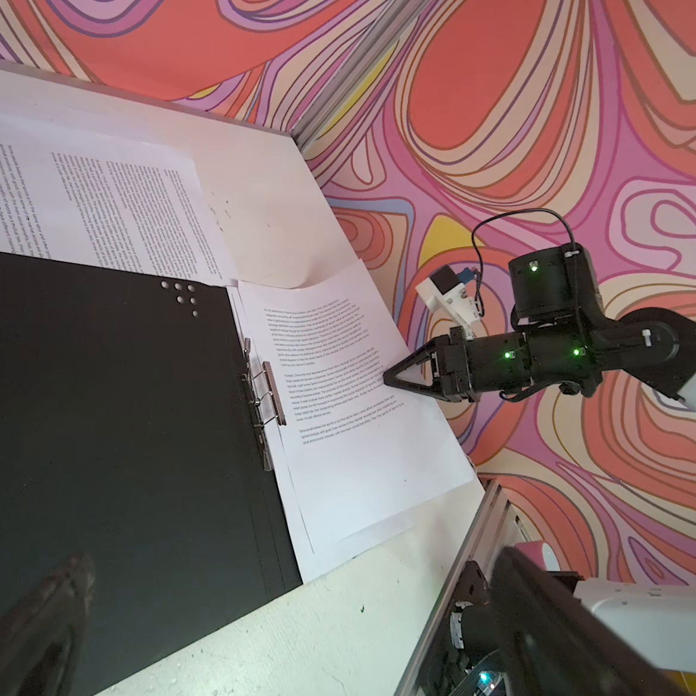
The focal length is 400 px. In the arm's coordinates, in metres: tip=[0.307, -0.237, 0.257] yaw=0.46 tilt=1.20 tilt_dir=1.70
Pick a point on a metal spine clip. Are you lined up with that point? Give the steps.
Metal spine clip: at (252, 376)
Where the gripper would land if lowered straight down: (36, 627)
Error right in the image ≈ 0.146 m
Error up in the image ≈ 0.223 m
Image right, in the arm's axes = (cos(yaw), sin(yaw)) = (cos(0.46), sin(0.46)) = (0.896, 0.444)
Image up, in the arm's axes = (-sin(yaw), cos(yaw)) = (-0.444, 0.896)
Move = error right * image right + error up * image up = 0.146 * (0.896, 0.444) + 0.223 * (-0.444, 0.896) = (0.032, 0.265) m
Target = tip + move = (0.307, -0.237) + (0.032, 0.265) = (0.339, 0.028) m
Length of the move = sqrt(0.032^2 + 0.265^2) = 0.267 m
Lined up (within 0.02 m)? 0.267 >= 0.02, so no
